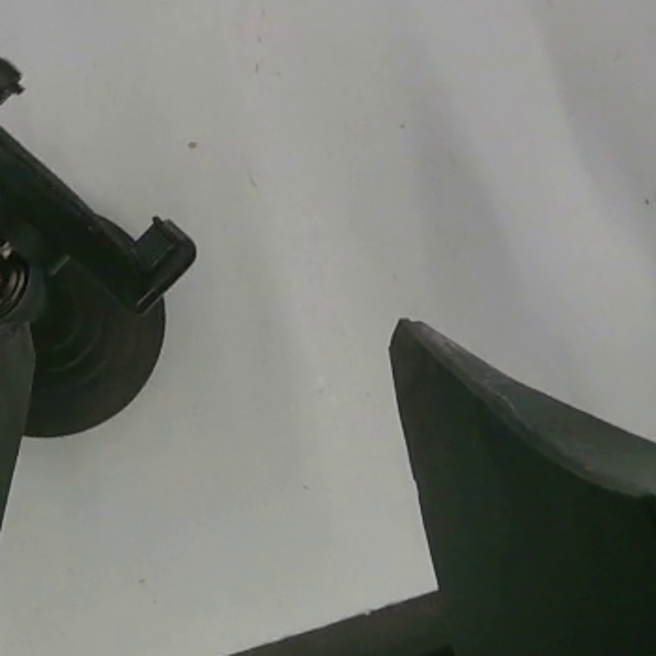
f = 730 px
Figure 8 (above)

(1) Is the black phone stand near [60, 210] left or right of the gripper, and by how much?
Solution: left: 4.1 centimeters
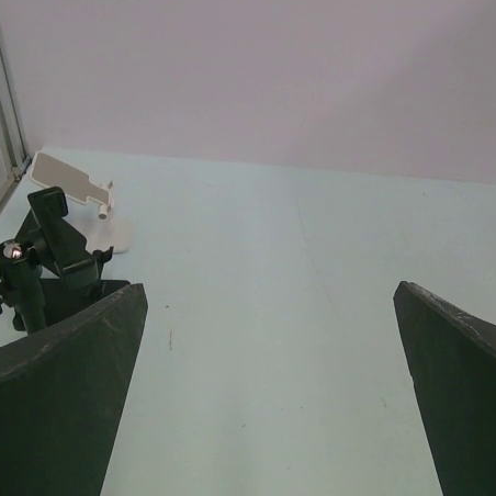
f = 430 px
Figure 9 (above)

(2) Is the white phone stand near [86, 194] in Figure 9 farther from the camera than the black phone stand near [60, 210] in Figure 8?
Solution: yes
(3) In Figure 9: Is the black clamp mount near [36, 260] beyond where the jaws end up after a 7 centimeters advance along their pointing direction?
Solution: yes
